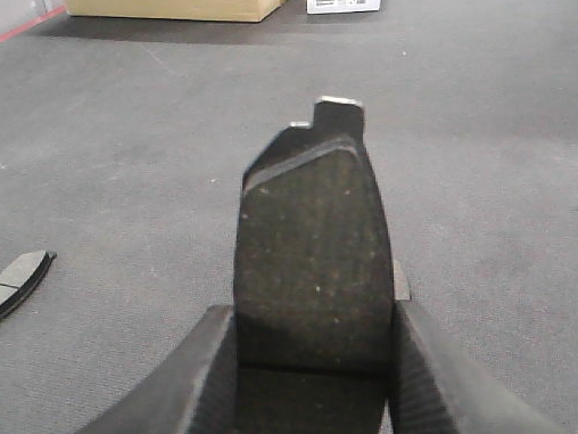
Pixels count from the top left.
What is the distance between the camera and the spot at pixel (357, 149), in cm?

About 11.6 centimetres.

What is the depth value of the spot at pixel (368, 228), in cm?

About 11.6 centimetres.

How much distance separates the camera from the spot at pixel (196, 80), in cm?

About 87.6 centimetres.

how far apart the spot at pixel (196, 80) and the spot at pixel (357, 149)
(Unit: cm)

About 80.2 centimetres.

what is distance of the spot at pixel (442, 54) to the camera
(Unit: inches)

About 33.8 inches.

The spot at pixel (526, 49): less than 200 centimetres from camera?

Yes.

